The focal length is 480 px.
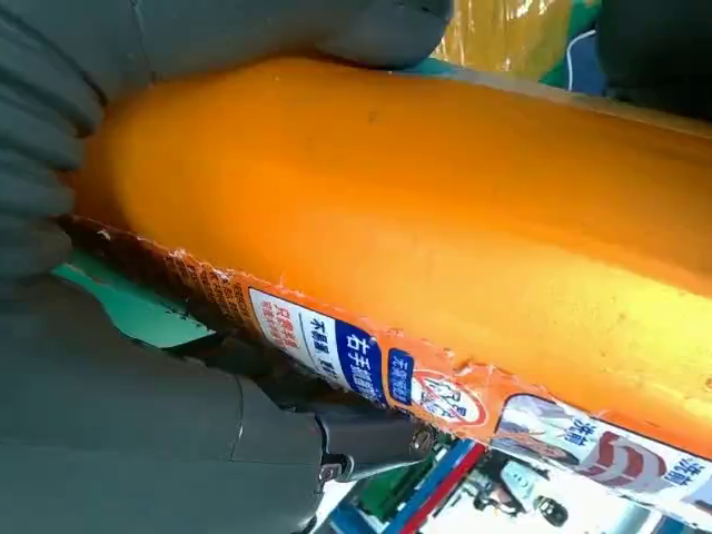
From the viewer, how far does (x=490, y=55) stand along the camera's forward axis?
475 mm

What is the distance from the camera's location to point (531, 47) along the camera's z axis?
52.5 cm

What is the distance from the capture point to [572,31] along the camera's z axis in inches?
22.72

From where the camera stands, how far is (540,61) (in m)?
0.566

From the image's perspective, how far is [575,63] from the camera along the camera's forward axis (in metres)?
0.619

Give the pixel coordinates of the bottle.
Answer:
[503,257]
